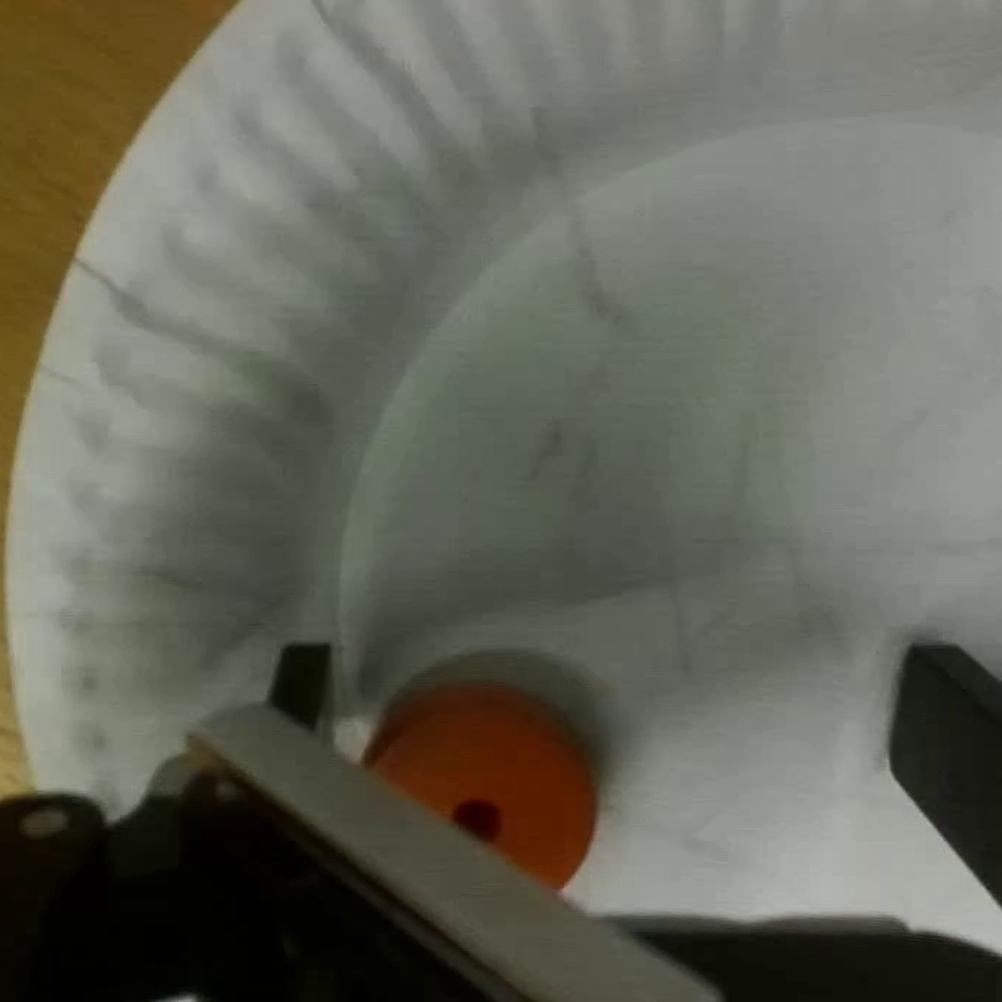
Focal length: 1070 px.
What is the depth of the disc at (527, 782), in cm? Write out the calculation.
Actual size ≈ 3.4 cm
Endpoints: (405, 701), (595, 827)
Apparent size = √((595 - 405)² + (827 - 701)²) = 228 px
Distance = focal length × actual size / apparent size = 1070 × 3.4 / 228 = 16.0 cm
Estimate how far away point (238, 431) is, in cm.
15.8
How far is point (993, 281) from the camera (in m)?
0.15
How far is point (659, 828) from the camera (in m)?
0.17
